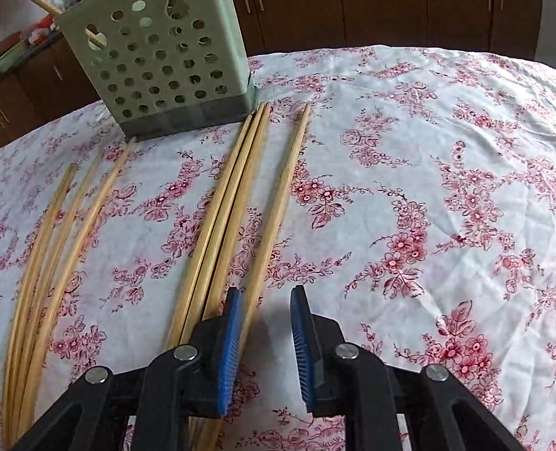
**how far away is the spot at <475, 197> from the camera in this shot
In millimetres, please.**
Approximately 145 millimeters.

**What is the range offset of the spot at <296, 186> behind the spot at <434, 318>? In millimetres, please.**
Approximately 61 millimeters.

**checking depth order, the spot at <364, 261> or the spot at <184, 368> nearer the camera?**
The spot at <184, 368>.

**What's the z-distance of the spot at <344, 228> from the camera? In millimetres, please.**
Approximately 150 millimeters.

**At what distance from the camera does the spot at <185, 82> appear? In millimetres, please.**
Approximately 198 millimeters.

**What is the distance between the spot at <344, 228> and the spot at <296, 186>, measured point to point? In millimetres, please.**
Approximately 42 millimeters.

